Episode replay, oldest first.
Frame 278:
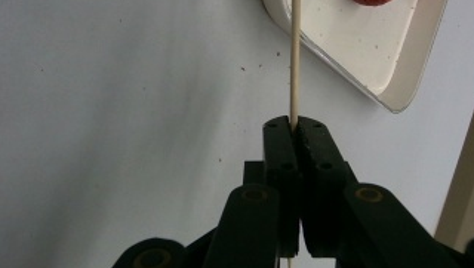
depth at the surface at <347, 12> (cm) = 16.3
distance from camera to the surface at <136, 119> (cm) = 11.0
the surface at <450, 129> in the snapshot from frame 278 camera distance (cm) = 32.8
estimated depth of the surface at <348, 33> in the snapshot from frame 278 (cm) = 16.8
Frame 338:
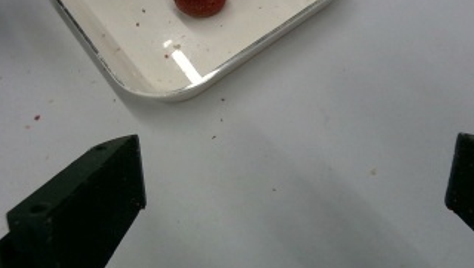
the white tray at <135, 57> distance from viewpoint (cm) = 18.1
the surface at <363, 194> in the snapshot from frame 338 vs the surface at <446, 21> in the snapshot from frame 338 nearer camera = surface at <363, 194> in the snapshot from frame 338
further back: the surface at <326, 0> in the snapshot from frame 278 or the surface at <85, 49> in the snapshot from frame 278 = surface at <326, 0> in the snapshot from frame 278
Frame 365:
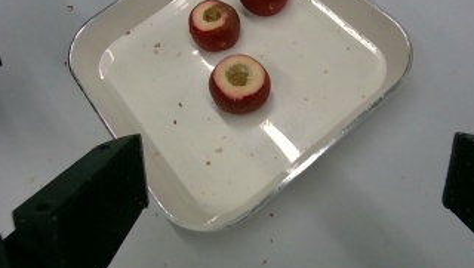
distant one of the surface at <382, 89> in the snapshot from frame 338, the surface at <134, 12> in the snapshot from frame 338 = surface at <134, 12> in the snapshot from frame 338
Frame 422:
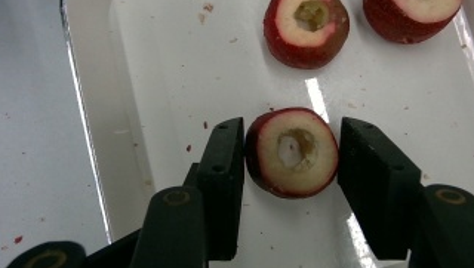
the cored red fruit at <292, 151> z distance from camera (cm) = 8.5
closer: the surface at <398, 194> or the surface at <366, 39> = surface at <398, 194>
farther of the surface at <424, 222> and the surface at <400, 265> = surface at <400, 265>
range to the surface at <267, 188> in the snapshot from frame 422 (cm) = 8.6
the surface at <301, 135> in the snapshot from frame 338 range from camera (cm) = 15.6
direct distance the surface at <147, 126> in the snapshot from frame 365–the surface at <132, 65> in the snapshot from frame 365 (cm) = 4.3
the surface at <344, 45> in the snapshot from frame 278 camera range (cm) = 16.8
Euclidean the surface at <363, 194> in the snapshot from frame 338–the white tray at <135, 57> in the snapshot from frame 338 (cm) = 13.8
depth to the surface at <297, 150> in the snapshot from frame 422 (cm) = 8.5
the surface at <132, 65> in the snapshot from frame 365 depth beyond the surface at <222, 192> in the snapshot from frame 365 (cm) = 3.8
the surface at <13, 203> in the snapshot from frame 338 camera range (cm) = 15.8
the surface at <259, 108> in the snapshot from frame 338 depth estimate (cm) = 16.4
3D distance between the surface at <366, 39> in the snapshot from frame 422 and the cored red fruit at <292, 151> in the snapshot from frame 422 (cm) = 6.1
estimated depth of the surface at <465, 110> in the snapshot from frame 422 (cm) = 11.1
